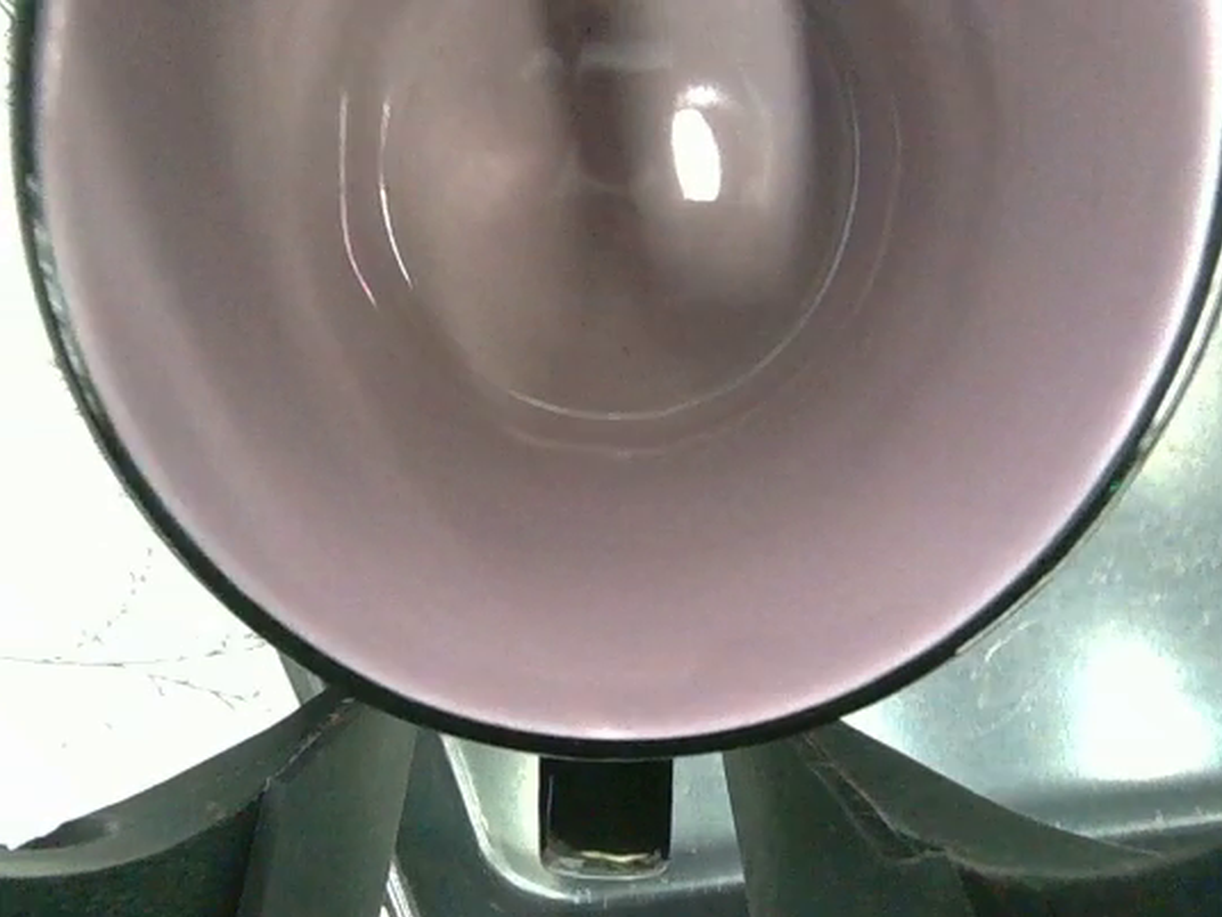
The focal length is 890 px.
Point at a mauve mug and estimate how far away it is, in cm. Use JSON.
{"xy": [618, 375], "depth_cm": 15.0}
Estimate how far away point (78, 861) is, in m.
0.062
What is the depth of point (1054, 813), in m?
0.199
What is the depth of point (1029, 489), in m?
0.073
